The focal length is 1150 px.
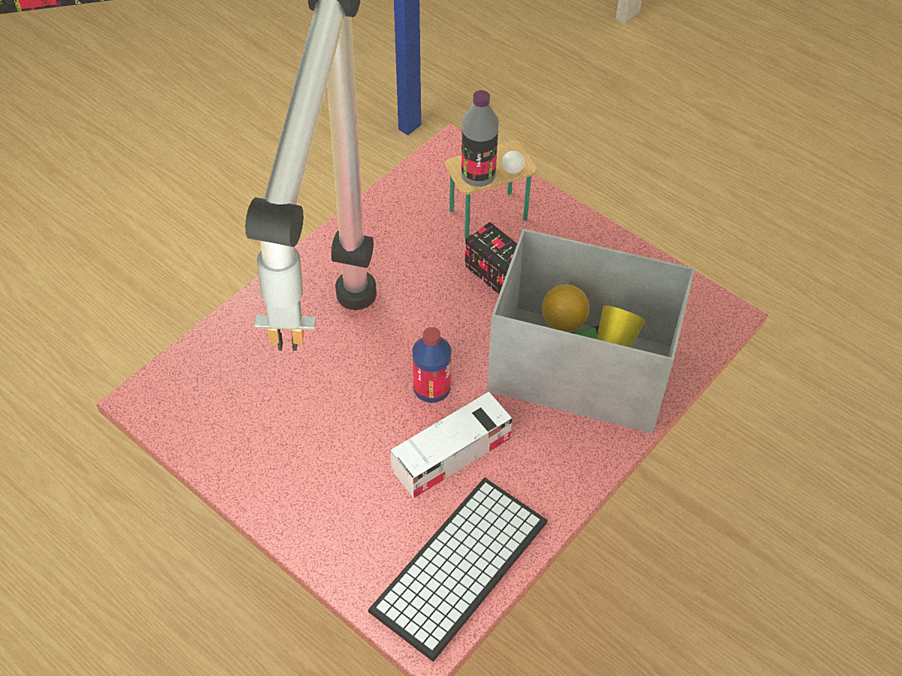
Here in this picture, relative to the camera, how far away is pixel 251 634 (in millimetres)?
2553

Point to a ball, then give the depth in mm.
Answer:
[513,162], 2150 mm

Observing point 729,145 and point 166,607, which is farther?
point 729,145

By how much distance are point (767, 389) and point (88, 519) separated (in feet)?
5.625

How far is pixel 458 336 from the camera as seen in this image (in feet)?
6.967

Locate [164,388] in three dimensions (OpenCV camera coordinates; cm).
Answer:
(-51.0, 9.0, 204.7)

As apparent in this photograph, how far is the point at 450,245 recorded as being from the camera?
225.6cm

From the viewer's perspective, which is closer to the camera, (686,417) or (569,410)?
(569,410)

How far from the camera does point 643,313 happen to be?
206.4cm

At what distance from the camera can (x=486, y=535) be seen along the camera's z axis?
6.106ft

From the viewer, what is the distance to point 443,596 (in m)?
1.798

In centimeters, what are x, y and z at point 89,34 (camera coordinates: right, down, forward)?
(-118.9, -99.6, 377.7)

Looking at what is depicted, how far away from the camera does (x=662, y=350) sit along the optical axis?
210.5cm

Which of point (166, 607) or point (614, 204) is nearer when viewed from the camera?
point (166, 607)

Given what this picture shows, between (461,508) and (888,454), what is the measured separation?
4.691 feet

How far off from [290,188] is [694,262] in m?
1.884

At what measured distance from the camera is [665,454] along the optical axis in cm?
284.1

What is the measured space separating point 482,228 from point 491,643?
3.147ft
